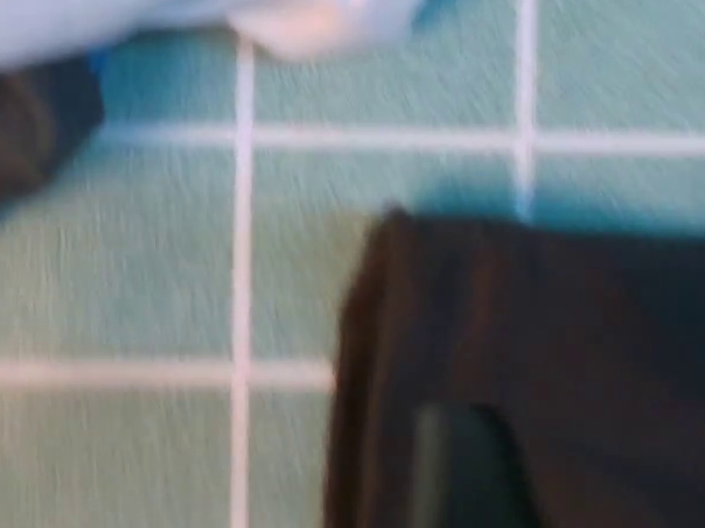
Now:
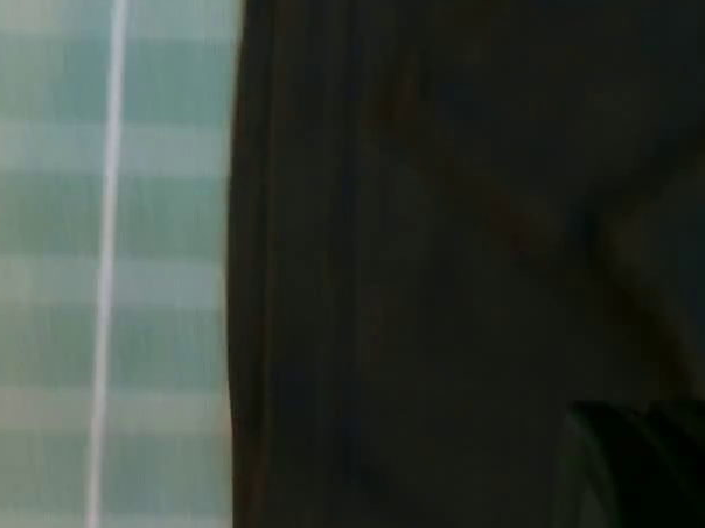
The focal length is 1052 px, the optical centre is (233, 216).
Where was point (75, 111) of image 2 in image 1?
out of view
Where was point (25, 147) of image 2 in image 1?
out of view
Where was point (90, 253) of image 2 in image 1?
out of view
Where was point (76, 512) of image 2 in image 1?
out of view
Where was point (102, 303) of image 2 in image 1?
out of view
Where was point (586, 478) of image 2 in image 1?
on the gripper
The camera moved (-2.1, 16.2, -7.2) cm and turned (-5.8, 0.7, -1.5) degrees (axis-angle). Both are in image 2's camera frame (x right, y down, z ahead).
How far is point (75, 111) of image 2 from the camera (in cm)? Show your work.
Same point in image 1: out of view, so can't triangulate
Depth by eye ~ 26.9 cm
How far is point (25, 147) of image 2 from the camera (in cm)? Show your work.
Same point in image 1: out of view, so can't triangulate
Depth by eye ~ 27.0 cm
